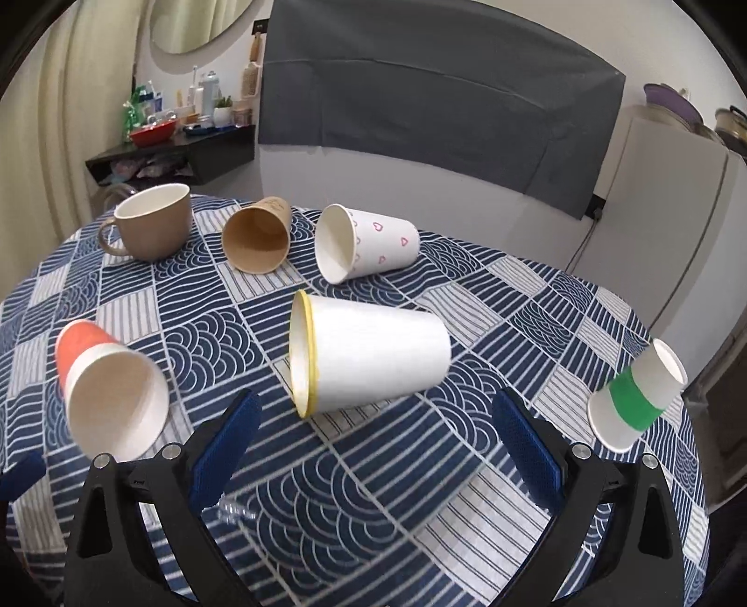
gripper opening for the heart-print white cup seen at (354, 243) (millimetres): 60
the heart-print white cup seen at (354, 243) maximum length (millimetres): 104
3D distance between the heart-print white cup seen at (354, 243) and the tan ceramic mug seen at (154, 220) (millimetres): 211
